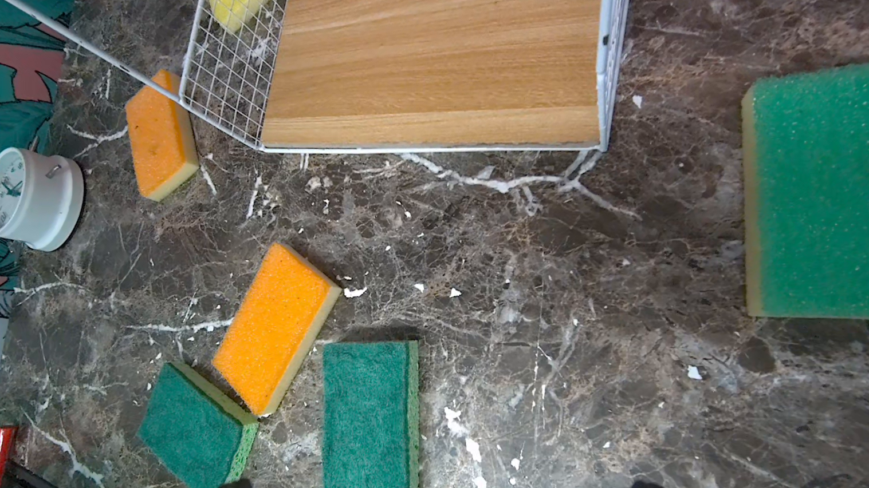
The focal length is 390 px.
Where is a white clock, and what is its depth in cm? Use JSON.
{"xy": [30, 198], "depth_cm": 44.1}
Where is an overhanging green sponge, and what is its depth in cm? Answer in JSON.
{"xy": [198, 429], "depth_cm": 33.4}
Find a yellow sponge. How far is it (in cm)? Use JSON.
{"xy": [290, 298], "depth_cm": 31.2}
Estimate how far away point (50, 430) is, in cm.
45.6
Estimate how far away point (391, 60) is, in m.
0.309
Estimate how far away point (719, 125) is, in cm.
22.7
